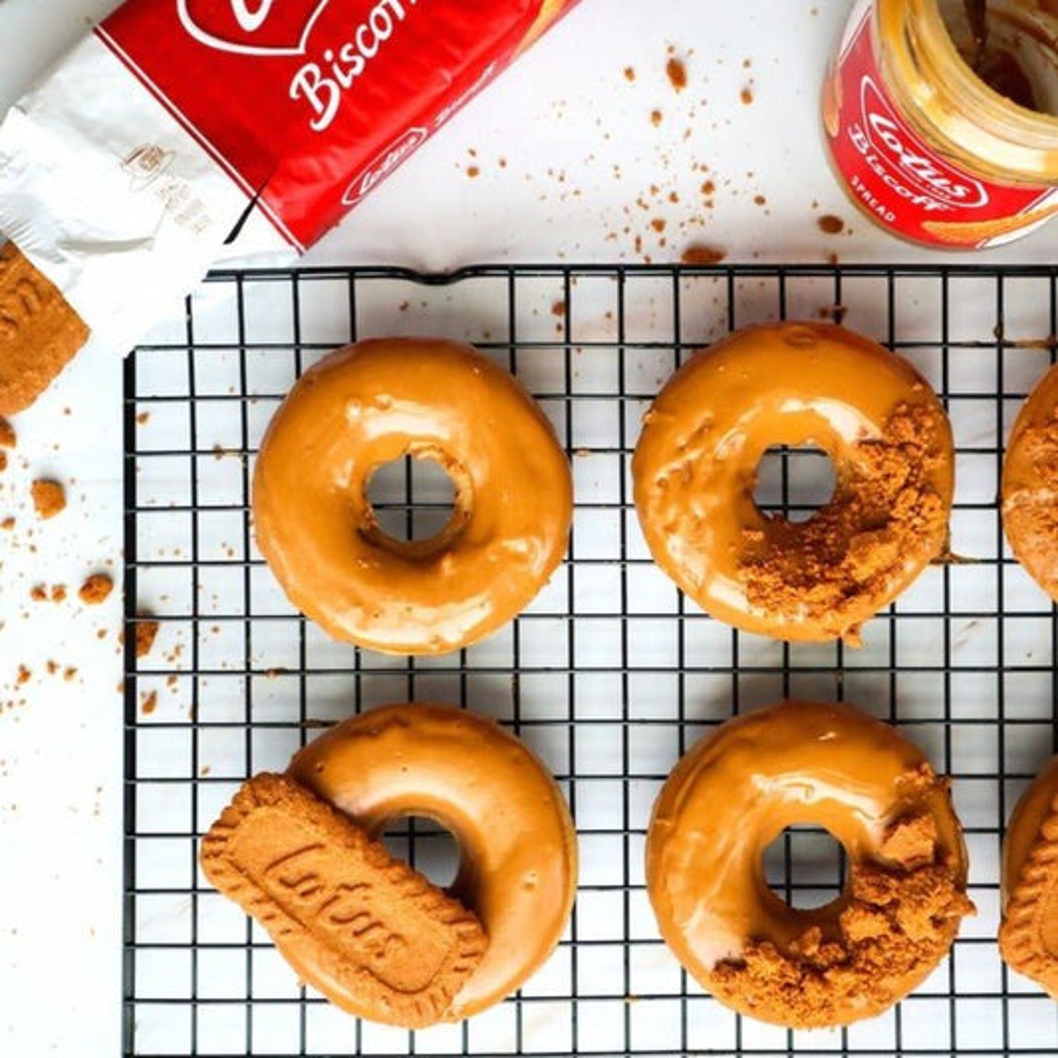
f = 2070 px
Estimate the doughnut near (x=858, y=816)'s real width, not how big it looks in the image. Give it in cm. Leave out the unit.
6.8
Estimate the golden brown biscuit near (x=342, y=906)'s real width, not how big it looks in the image. Give it in cm. Leave out the unit.
3.1
What's the distance from my viewpoint to the doughnut near (x=858, y=816) (cm)? Leave out the unit.
43.8
